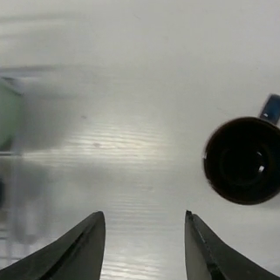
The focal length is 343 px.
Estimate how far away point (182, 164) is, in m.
0.336
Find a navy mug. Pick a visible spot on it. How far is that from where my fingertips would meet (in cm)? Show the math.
Where the fingertips would meet: pixel (143, 222), depth ≈ 14.9 cm
Navy mug: pixel (248, 159), depth ≈ 31.4 cm
Forward = object depth − fingertip depth = 31.4 − 14.9 = 16.5 cm
Right of the fingertips ≈ 9.1 cm
Down from the fingertips ≈ -3.7 cm
Distance = √(forward² + right² + down²) = √(16.5² + 9.1² + (-3.7)²) = 19.2 cm
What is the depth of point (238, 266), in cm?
8.8
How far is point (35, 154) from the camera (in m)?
0.365
